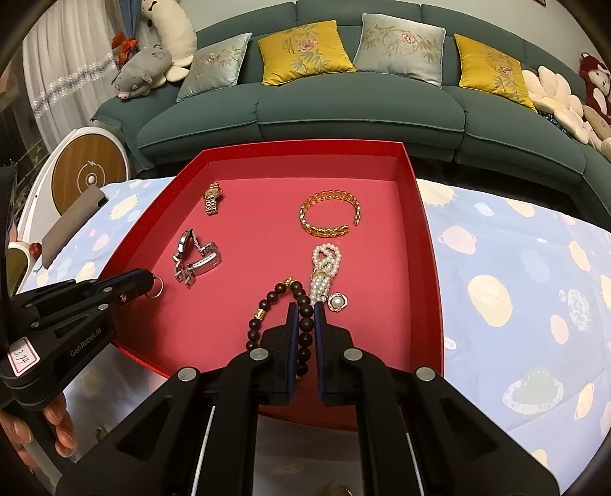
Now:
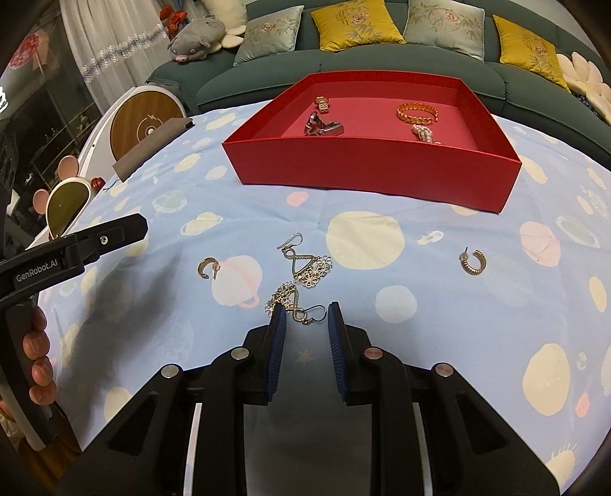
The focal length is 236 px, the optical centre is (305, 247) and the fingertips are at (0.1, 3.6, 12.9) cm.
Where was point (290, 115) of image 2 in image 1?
[176, 217]
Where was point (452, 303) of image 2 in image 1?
out of view
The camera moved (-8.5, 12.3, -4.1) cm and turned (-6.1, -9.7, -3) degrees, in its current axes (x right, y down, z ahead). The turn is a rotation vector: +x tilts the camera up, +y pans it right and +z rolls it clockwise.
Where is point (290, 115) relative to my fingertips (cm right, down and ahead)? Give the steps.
Same point in image 1: (176, 217)
Lens distortion: too large to triangulate
Estimated depth ≈ 28.1 cm
Right of the camera ≈ -2.0 cm
Down from the camera ≈ -17.7 cm
From the fingertips = (right, down, depth) - fingertips = (-2.0, -17.7, 28.1) - (0.1, 3.6, 12.9) = (-2.1, -21.3, 15.2) cm
Is that point where the fingertips would close? no
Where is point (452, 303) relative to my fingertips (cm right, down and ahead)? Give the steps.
Same point in image 1: out of view, so can't triangulate
Estimated depth ≈ 11.4 cm
Right of the camera ≈ 8.4 cm
Down from the camera ≈ 3.2 cm
From the fingertips = (right, down, depth) - fingertips = (8.4, 3.2, 11.4) - (0.1, 3.6, 12.9) = (8.3, -0.4, -1.5) cm
Is that point where the fingertips would close? no
